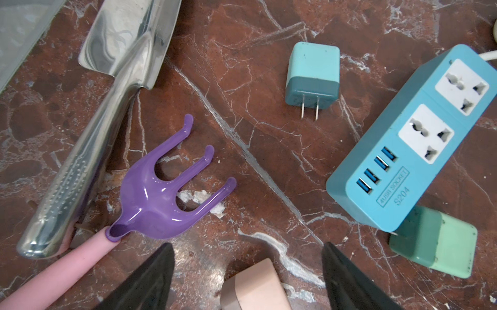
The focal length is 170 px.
Q1. Sweeping the purple rake closer to the blue power strip: fingers go on which side of the purple rake, left or right, in the camera view?
A1. Left

Q2. To spot the steel trowel near the end of an edge-to-edge sweep of the photo, should the sweep begin at the right or left edge?
A2. Right

Q3. Should the camera swing right or left to carry the blue power strip away from the centre of the view?
A3. Left

Q4. Scanning this photo from top to bottom, which do you reach first, the blue power strip or the purple rake?
A4. The blue power strip

Q5. Seen from the wrist camera, if the loose mint plug at x=435, y=247 were carried over to a box held by the gripper, which way would the loose mint plug at x=435, y=247 move, left or right?
A5. Left

Q6. If the purple rake started tipping sideways toward the beige plug at x=254, y=287, which side of the purple rake, left or right as the camera sees it, would need a brace?
A6. Right

